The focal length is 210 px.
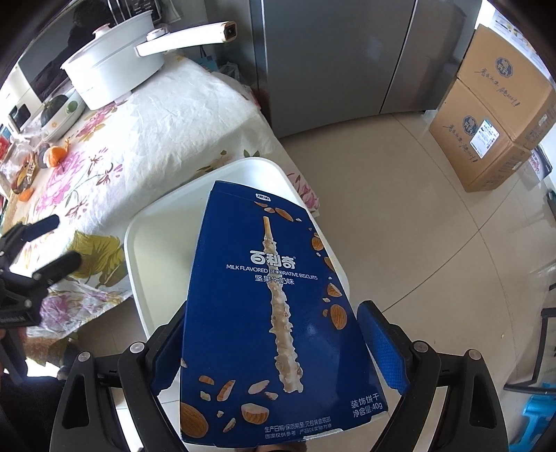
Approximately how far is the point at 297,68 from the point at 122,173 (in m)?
0.40

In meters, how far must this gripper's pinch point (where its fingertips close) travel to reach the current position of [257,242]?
0.04

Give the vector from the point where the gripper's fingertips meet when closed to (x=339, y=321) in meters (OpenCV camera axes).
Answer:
(0.031, 0.004, -0.024)

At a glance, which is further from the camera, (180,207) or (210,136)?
(180,207)

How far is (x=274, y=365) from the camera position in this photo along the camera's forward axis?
0.255 feet

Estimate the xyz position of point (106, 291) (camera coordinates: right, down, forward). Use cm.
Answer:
(-29.8, 8.1, 27.5)

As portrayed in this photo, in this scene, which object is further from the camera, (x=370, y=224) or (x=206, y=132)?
(x=370, y=224)

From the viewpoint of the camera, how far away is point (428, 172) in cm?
56.2

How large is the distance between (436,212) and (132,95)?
2.751 ft

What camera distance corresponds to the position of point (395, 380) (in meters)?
0.07

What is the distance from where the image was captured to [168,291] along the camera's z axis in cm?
27.2

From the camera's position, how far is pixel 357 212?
512 millimetres

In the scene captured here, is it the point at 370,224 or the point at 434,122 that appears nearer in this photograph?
the point at 370,224

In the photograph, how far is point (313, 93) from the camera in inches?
16.69

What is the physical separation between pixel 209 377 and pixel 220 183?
0.14m

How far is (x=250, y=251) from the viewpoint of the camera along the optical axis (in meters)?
0.12

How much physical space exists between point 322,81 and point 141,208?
476 mm

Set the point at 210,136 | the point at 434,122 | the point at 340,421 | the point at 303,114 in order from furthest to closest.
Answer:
the point at 434,122 → the point at 303,114 → the point at 210,136 → the point at 340,421

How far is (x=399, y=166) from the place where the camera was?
22.14 inches

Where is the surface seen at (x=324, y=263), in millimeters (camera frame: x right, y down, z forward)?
(29, 12, 137)

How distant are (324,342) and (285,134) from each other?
0.55 m

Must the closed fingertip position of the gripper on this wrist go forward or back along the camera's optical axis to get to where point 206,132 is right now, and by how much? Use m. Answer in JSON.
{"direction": "forward", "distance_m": 0.083}

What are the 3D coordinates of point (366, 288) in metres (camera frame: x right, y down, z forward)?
(0.200, 0.099, 0.456)

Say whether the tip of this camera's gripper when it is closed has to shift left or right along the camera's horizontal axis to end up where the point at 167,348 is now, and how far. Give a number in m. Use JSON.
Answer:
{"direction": "left", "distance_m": 0.046}

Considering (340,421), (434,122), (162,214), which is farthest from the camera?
(434,122)

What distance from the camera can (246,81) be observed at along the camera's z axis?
0.46 m

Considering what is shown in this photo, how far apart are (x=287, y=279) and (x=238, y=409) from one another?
72 mm
